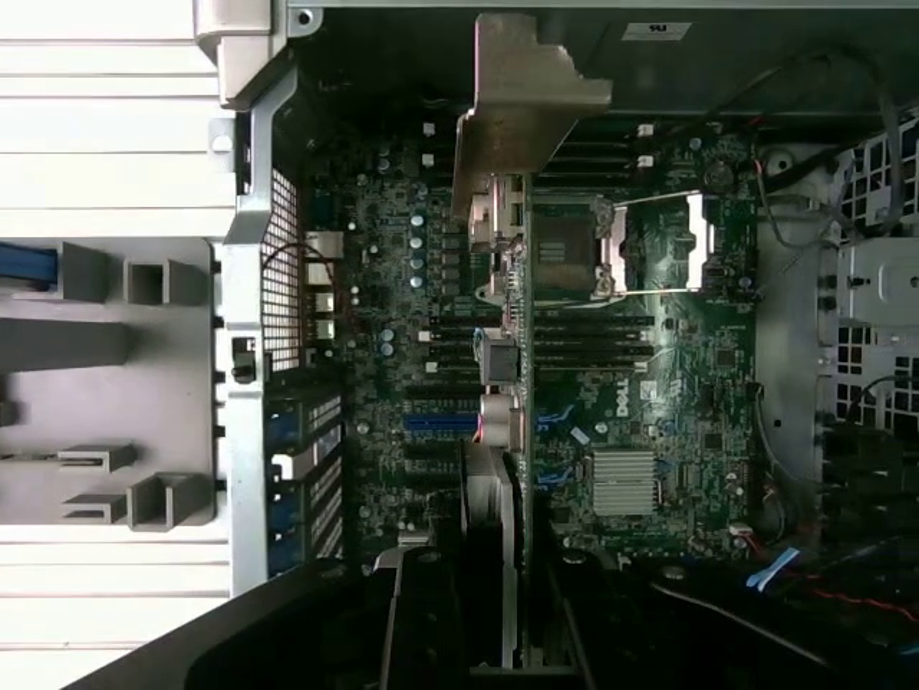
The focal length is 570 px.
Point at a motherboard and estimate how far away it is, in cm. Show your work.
Pixel: (629, 291)
Opposite edges: (332, 348), (753, 343)
Size in the image = √((753 - 332)² + (348 - 343)²) = 421 px
True size ≈ 29.2 cm
Depth = focal length × true size / size in the image = 570 × 29.2 / 421 = 39.5 cm
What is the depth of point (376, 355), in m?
0.390
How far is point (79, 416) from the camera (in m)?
0.405
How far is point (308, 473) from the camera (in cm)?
29.8
